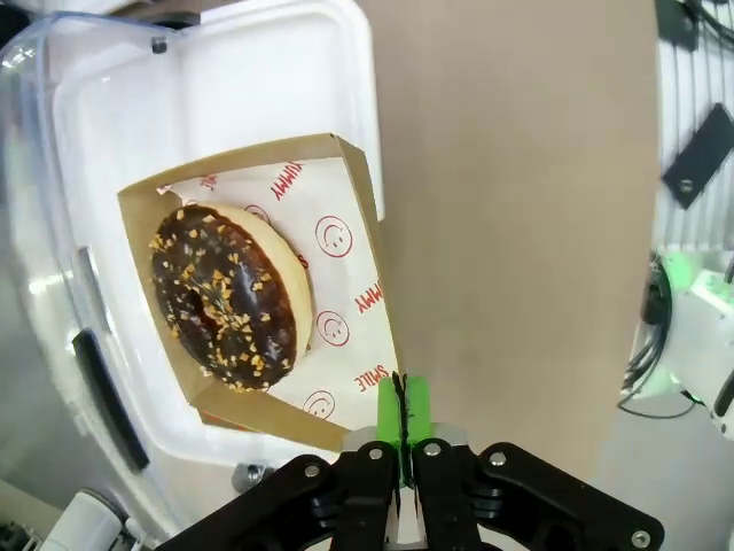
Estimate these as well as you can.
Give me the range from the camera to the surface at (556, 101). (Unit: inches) Roughly 11.0in from the viewpoint.
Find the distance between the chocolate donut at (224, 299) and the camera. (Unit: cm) Somewhere near 15.8cm.
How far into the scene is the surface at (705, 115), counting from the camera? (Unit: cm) The depth is 37.8cm.
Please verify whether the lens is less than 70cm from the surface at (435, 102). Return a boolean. true
